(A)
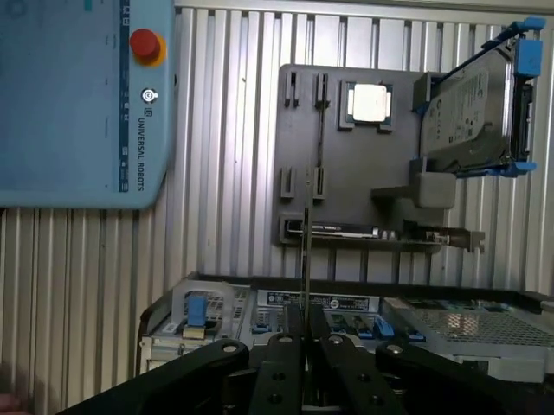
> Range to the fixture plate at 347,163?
404 mm
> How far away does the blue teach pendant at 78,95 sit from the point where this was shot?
373 mm
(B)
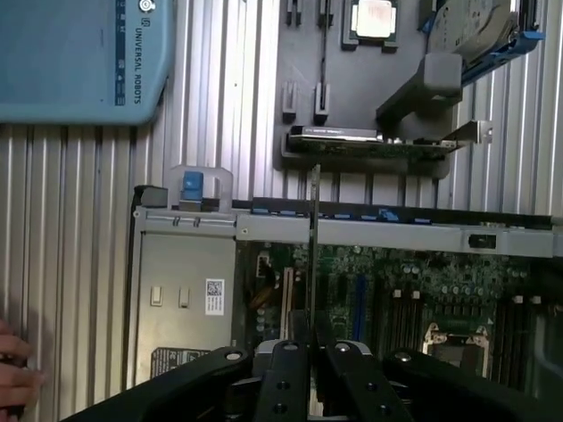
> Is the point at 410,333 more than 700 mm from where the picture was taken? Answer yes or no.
no
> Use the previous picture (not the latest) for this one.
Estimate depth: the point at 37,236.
405 mm
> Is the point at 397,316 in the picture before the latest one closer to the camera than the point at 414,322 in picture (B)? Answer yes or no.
yes
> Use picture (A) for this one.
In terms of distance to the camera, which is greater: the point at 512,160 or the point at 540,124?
the point at 540,124
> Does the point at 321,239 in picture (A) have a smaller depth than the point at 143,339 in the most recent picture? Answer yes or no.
no
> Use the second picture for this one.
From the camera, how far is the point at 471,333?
394 mm
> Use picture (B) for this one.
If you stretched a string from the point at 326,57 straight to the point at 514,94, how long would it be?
230 mm
